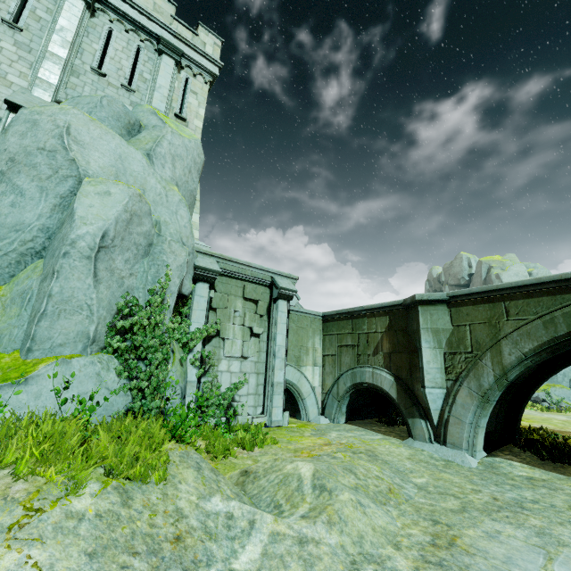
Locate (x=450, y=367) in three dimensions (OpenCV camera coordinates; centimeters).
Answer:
(523, 259, 907)

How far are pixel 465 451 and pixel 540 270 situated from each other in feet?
127

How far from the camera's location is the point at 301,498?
4.77 m

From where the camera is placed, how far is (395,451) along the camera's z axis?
850 cm

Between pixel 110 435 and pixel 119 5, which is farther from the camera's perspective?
pixel 119 5

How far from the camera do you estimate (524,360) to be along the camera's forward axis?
7.65m

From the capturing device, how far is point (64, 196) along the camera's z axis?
22.8 feet

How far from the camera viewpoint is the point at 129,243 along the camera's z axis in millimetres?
6852

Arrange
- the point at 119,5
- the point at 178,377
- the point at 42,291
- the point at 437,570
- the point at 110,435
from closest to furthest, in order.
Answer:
1. the point at 437,570
2. the point at 110,435
3. the point at 42,291
4. the point at 178,377
5. the point at 119,5

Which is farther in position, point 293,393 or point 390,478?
point 293,393

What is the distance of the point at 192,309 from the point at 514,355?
9552 millimetres

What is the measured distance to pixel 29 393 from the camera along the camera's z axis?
5062mm

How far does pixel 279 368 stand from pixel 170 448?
6608 millimetres

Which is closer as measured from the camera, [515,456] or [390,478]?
[390,478]

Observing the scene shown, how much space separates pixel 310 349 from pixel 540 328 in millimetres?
8174

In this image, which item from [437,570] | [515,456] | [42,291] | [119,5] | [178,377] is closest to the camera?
[437,570]

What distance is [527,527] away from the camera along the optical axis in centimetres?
471

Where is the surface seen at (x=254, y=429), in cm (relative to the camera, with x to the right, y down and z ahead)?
(-103, 483, 956)

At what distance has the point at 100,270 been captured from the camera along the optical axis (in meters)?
6.13

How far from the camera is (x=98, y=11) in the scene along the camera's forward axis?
1047 cm

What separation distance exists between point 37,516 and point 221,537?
2.04 meters

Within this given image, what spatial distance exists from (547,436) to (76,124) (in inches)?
747

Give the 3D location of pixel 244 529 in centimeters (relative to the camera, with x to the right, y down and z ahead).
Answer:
(-54, 323, 378)
